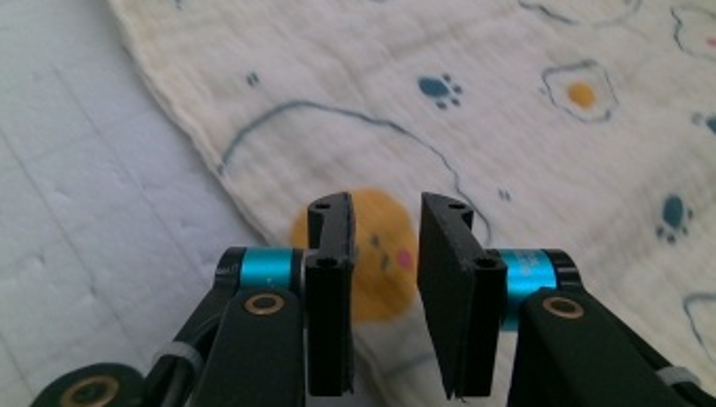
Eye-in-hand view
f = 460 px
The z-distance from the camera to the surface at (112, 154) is 11.7 cm.
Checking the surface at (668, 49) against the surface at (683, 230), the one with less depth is the surface at (683, 230).
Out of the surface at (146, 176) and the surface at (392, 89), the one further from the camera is the surface at (392, 89).
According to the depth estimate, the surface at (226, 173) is 12.2 cm from the camera.
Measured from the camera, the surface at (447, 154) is 14.2 cm away.
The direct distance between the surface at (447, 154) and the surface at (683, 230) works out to 8.1 cm.
